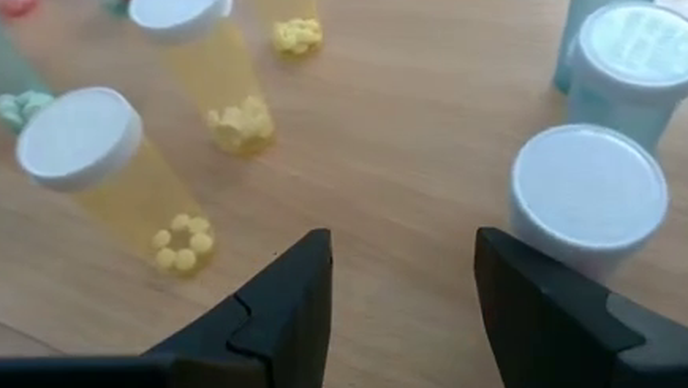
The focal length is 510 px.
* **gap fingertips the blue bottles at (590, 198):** 4 cm
